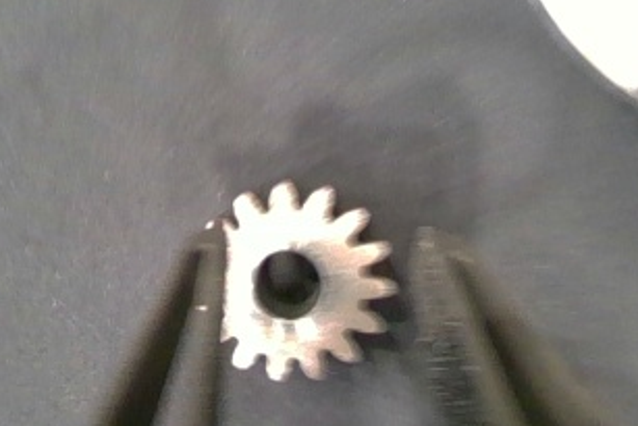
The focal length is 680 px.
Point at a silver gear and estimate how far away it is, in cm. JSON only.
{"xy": [291, 227], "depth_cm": 14.6}
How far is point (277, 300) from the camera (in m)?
0.153
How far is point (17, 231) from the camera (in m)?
0.174
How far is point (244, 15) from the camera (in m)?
0.162
